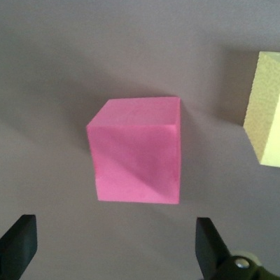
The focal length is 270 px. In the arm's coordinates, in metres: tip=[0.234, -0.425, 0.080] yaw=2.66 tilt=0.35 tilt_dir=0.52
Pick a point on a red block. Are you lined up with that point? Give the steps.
Red block: at (136, 150)
Going straight down, the gripper lands at: (127, 200)
Offset right in the image ≈ 0.007 m
Offset up in the image ≈ 0.040 m
Image right, in the arm's axes = (cos(yaw), sin(yaw)) = (cos(2.66), sin(2.66)) = (-0.886, 0.463)
Image up, in the arm's axes = (-sin(yaw), cos(yaw)) = (-0.463, -0.886)
Move = offset right × image right + offset up × image up = 0.007 × (-0.886, 0.463) + 0.040 × (-0.463, -0.886) = (-0.025, -0.032) m
Target = tip + move = (0.234, -0.425) + (-0.025, -0.032) = (0.209, -0.457) m
Distance to move = √((-0.025)² + (-0.032)²) = 0.041 m
Lined up (within 0.02 m)? 0.041 ≥ 0.02, so no
